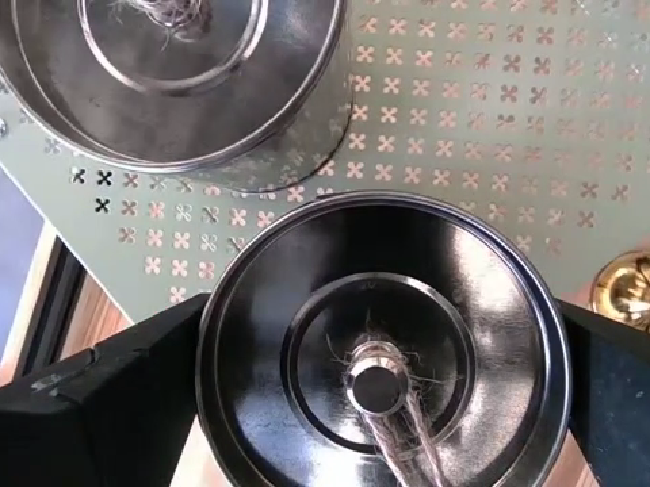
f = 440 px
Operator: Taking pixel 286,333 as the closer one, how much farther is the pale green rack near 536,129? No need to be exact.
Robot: Roughly 7 centimeters.
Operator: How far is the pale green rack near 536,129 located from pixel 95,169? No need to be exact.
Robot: Roughly 18 centimeters.
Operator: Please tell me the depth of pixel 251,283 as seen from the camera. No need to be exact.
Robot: Roughly 10 centimeters.
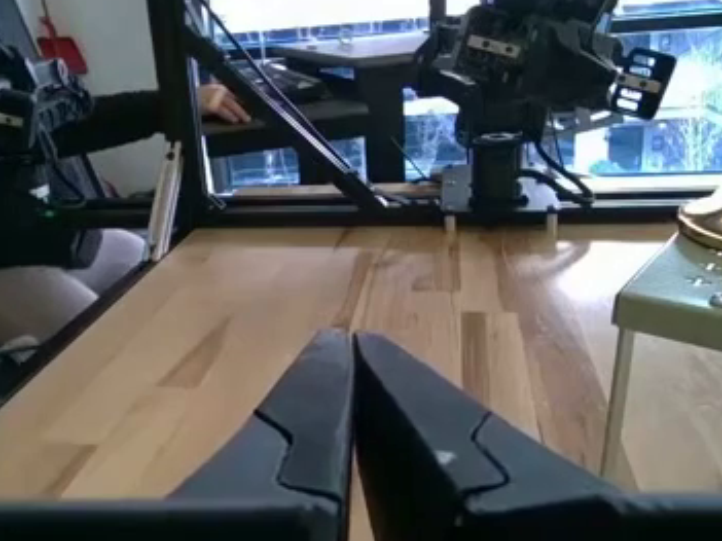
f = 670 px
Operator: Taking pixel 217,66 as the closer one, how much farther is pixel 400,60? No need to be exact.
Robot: Roughly 50 centimeters.
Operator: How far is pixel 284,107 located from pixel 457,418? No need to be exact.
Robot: Roughly 72 centimeters.
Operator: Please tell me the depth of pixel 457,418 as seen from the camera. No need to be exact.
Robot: Roughly 8 centimeters.
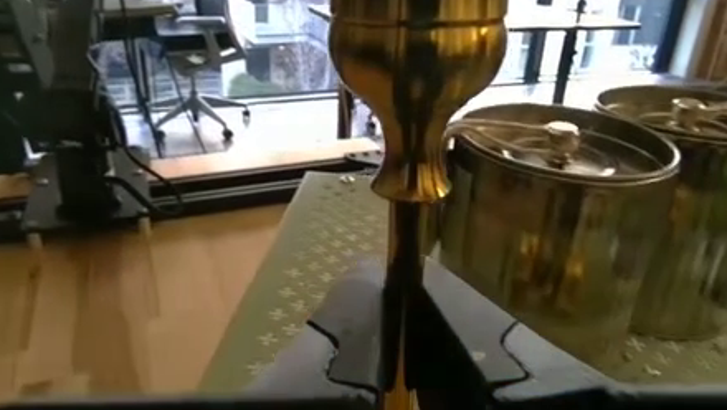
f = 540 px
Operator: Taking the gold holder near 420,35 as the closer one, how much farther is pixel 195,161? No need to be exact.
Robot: Roughly 66 centimeters.
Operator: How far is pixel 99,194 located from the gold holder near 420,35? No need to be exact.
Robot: Roughly 58 centimeters.
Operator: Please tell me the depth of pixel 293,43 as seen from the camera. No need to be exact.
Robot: Roughly 346 centimeters.
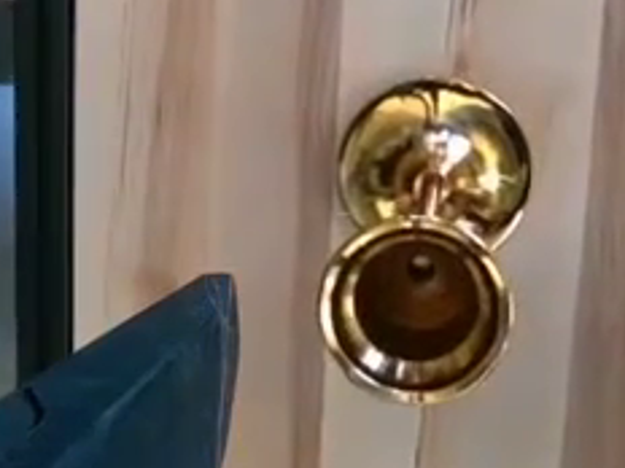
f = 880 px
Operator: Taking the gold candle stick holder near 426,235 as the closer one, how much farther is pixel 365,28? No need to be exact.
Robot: Roughly 14 centimeters.
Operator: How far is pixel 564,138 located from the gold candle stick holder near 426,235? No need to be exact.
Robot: Roughly 16 centimeters.
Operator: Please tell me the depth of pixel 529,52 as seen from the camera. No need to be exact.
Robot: Roughly 29 centimeters.
